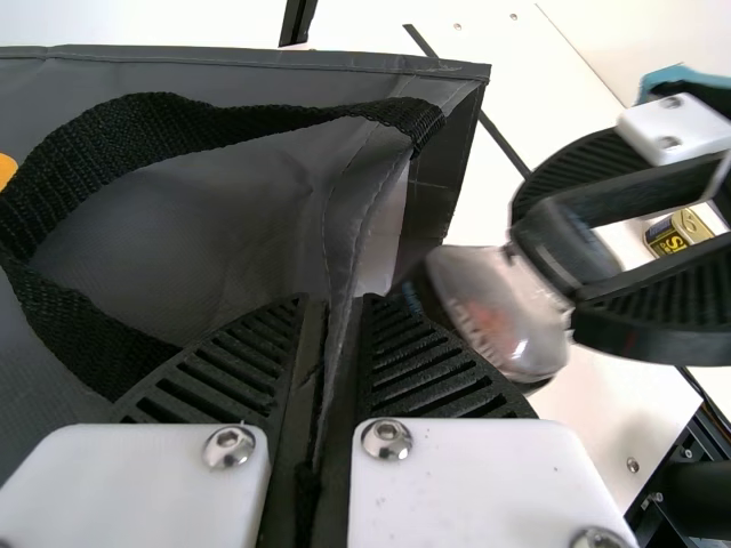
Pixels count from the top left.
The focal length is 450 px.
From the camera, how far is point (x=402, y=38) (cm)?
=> around 58.8 cm
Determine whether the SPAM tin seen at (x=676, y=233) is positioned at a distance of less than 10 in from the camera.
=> no
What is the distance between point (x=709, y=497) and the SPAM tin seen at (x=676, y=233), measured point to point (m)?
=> around 0.299 m
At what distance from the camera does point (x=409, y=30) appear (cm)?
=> around 60.2 cm
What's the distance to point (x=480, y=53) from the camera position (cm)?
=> around 63.7 cm
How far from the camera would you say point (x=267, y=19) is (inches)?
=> around 18.4 in
